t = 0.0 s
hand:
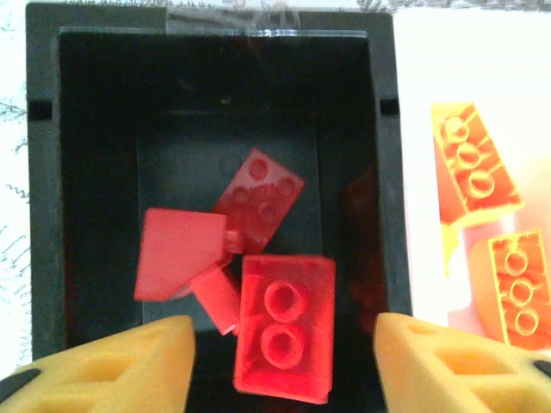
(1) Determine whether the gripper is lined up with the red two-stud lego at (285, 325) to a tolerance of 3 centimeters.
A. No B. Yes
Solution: B. Yes
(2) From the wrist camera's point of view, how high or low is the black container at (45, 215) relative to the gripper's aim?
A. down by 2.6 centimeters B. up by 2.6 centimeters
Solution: B. up by 2.6 centimeters
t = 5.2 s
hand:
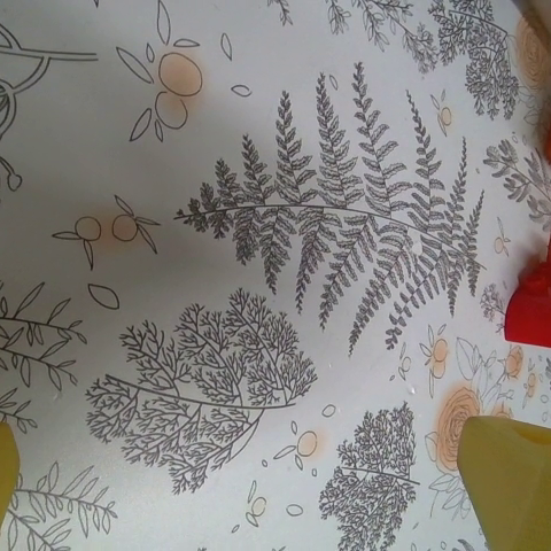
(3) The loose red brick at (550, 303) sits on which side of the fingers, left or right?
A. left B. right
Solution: B. right
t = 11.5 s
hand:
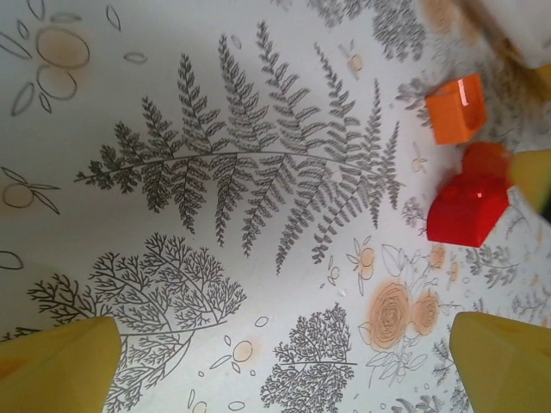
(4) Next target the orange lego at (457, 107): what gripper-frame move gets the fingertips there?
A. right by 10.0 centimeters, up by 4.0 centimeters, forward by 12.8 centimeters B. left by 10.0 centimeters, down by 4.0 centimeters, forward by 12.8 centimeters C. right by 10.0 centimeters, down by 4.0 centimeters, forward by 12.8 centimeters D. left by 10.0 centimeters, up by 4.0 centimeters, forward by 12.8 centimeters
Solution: A. right by 10.0 centimeters, up by 4.0 centimeters, forward by 12.8 centimeters
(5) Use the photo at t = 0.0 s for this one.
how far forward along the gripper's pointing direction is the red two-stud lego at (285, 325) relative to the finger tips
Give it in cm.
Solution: 1.9 centimeters
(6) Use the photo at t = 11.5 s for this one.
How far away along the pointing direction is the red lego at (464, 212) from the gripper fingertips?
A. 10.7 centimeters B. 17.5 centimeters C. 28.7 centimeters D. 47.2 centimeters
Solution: A. 10.7 centimeters
